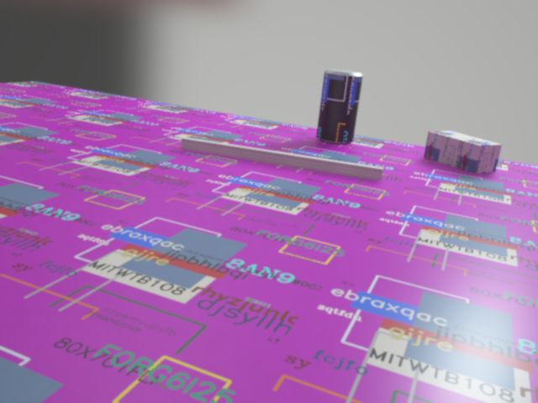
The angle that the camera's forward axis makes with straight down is 72°.
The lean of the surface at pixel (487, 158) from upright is 0°.
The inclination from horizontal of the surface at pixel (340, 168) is 90°.
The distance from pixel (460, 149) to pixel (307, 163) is 25.8 centimetres.
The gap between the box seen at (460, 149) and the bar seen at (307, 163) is 17.5 centimetres.
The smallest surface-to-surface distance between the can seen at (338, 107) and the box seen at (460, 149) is 12.4 centimetres.
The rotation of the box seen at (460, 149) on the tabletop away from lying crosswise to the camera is 60°.
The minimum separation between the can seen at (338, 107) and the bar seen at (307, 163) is 18.3 centimetres.
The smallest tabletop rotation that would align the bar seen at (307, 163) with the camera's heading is 77°.
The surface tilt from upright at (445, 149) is 0°.
